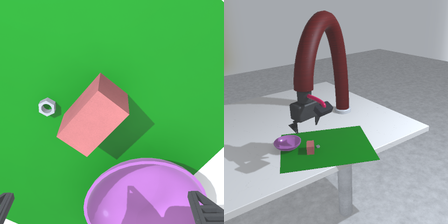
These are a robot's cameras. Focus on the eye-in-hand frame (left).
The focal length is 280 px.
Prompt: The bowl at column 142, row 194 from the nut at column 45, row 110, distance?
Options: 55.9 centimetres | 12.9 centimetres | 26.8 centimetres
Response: 12.9 centimetres

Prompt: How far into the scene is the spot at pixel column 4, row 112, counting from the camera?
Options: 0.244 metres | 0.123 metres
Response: 0.244 metres

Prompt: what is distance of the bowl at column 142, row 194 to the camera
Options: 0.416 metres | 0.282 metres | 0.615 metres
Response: 0.282 metres

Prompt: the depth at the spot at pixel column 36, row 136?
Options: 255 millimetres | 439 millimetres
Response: 255 millimetres

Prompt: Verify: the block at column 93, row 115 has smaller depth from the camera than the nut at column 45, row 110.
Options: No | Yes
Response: Yes

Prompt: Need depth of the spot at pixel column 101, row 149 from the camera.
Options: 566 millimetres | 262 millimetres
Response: 262 millimetres

